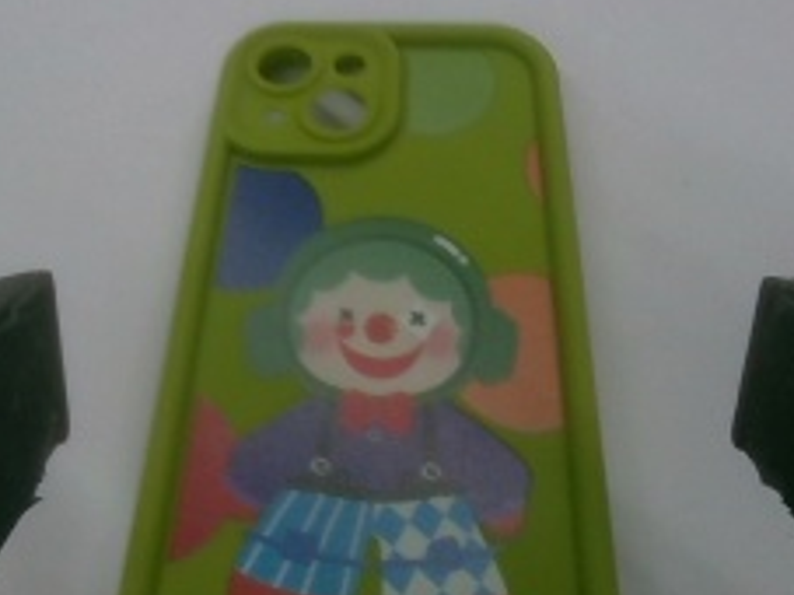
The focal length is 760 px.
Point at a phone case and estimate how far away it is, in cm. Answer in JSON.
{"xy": [372, 530], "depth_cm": 12.1}
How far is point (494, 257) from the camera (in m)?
0.146
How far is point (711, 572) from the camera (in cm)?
12.6
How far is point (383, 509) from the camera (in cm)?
12.2
